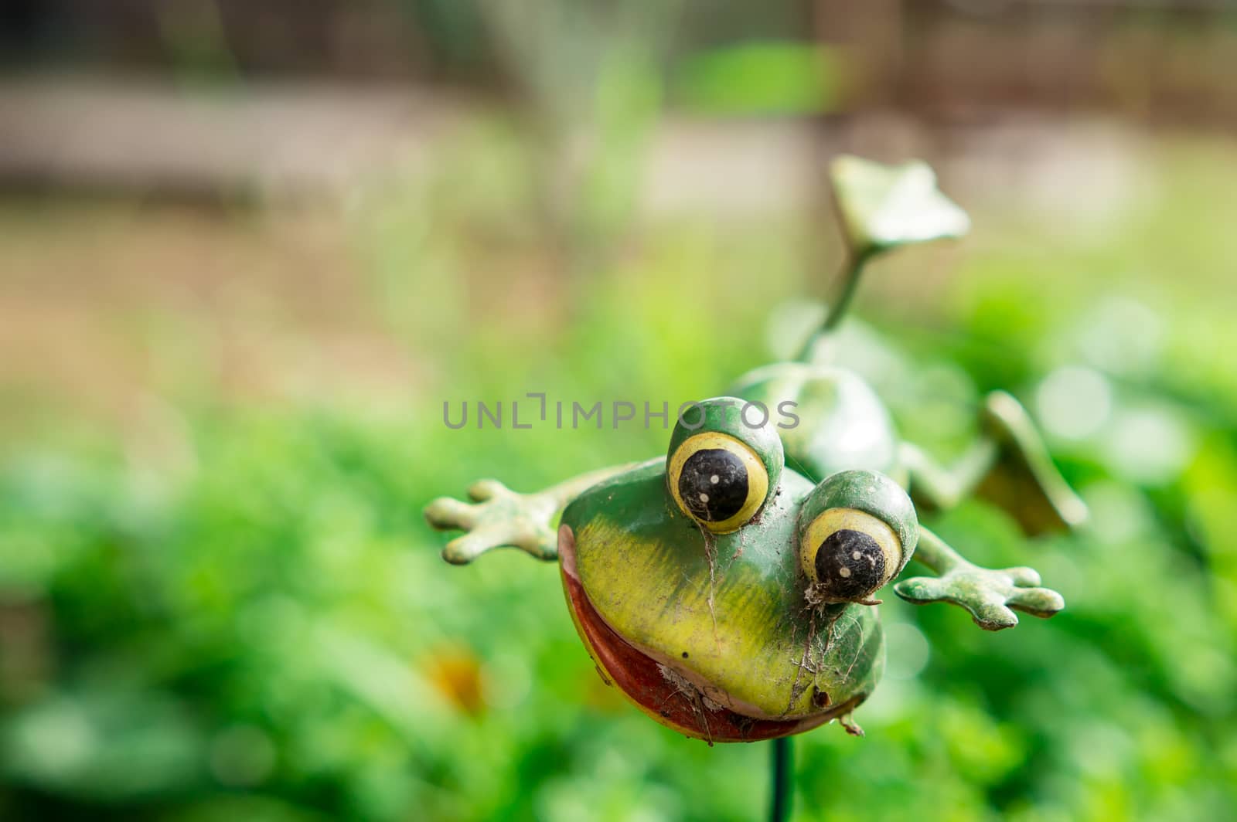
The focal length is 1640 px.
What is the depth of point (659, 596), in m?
0.42
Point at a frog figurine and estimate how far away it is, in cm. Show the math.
Location: (777, 523)
Edge pixels: (589, 652), (1005, 395)
Size in the image = sqrt((1005 - 589)^2 + (652 - 395)^2) = 489 px
Actual size ≈ 12.5 cm
Depth = focal length * actual size / size in the image = 1640 * 12.5 / 489 = 41.9 cm
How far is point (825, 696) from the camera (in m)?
0.42
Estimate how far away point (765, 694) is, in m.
0.41
